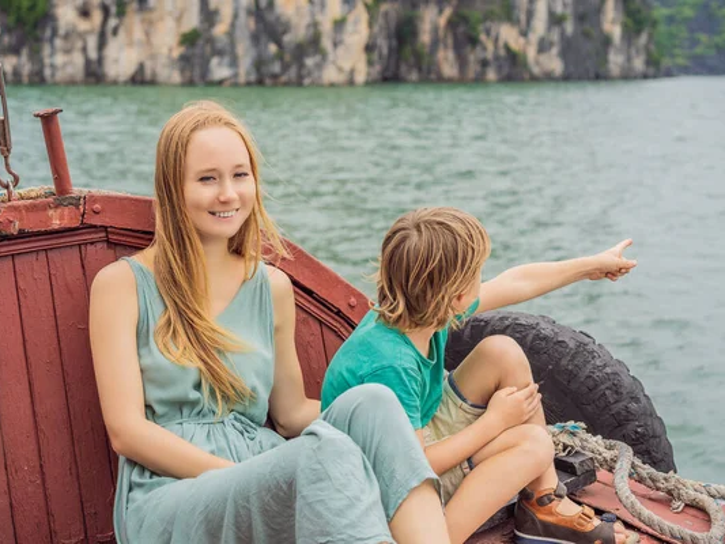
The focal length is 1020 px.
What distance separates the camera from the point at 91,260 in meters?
2.38

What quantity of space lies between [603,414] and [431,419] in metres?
0.90

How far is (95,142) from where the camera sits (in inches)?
925

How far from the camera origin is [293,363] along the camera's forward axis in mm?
2316

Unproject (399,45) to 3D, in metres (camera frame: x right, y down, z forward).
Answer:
(2.10, -12.93, 58.02)

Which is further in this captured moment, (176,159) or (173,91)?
(173,91)

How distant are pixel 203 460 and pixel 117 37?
160 feet

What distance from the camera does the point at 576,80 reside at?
65.3 metres

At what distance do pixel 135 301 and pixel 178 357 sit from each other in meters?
0.15

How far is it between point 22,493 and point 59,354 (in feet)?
1.04

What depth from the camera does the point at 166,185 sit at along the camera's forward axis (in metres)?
2.12

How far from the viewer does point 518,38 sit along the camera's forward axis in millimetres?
62294

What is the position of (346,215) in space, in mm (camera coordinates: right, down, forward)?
(-244, -846, 15229)

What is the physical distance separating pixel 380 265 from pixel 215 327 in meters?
0.40

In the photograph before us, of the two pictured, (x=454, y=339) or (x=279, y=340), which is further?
(x=454, y=339)

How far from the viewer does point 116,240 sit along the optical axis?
7.88 feet

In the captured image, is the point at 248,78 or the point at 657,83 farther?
the point at 657,83

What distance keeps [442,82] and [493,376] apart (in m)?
58.7

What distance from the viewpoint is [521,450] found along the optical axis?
7.36 ft

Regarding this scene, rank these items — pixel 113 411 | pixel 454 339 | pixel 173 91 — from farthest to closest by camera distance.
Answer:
pixel 173 91 → pixel 454 339 → pixel 113 411

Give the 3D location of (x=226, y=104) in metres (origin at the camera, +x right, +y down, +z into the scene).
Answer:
(-0.36, -0.45, 2.71)

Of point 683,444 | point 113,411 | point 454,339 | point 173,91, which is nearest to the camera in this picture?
point 113,411

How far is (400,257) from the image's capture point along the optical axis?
2.19m
